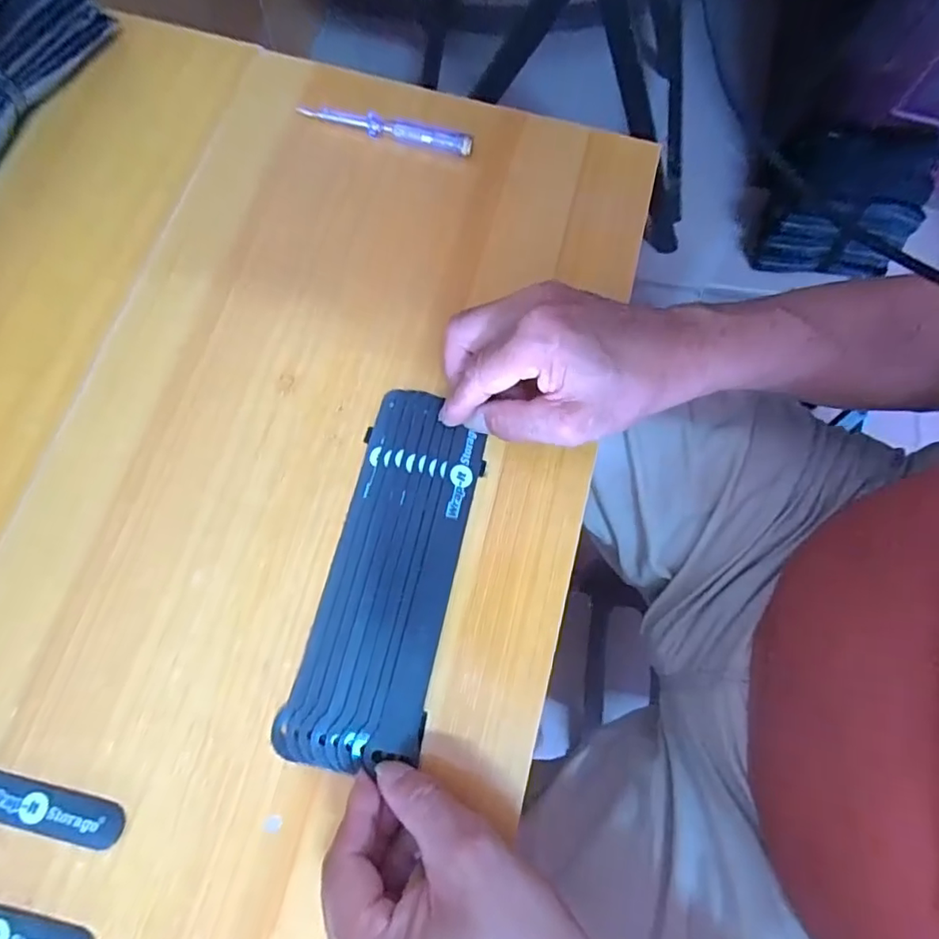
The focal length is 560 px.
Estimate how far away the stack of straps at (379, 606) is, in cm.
29.9
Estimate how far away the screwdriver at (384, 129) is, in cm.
37.5
